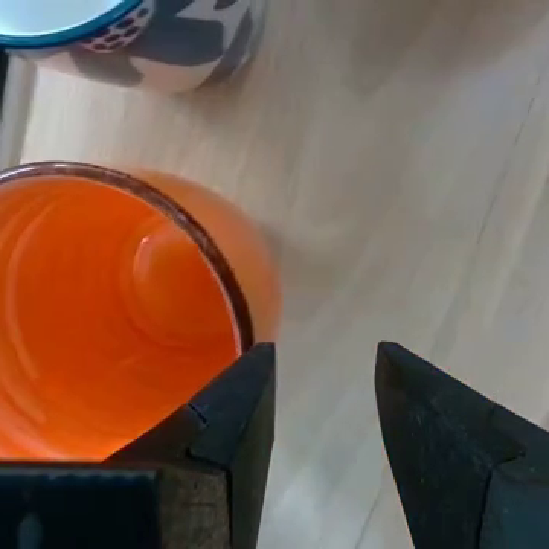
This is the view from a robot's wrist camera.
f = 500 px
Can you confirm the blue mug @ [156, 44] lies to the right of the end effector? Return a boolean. false
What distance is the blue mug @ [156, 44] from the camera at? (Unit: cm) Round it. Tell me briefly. Roughly 11 centimetres.
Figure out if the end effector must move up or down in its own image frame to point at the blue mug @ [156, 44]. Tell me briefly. Needs to go up.
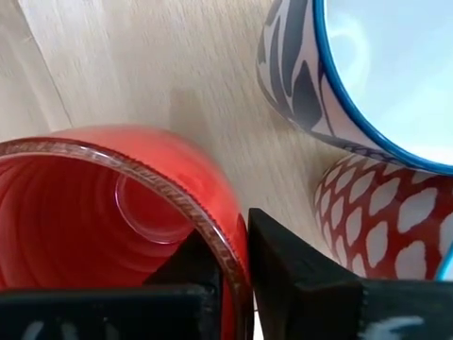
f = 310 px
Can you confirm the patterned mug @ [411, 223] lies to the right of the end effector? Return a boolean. true
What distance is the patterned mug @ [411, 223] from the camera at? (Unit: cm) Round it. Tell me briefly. Roughly 10 centimetres.
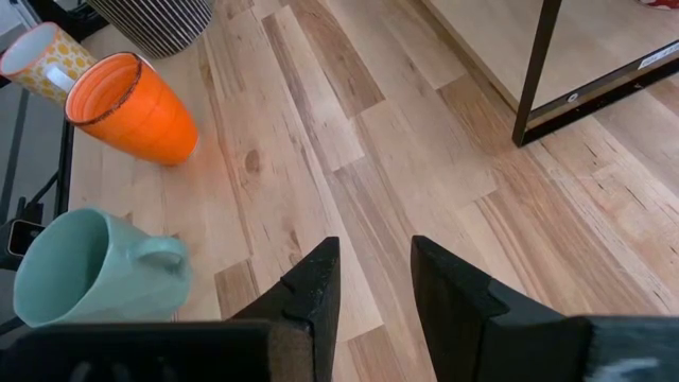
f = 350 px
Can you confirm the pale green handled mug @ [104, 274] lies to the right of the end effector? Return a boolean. false
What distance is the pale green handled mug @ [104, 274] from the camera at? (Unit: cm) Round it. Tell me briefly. Roughly 23 centimetres.
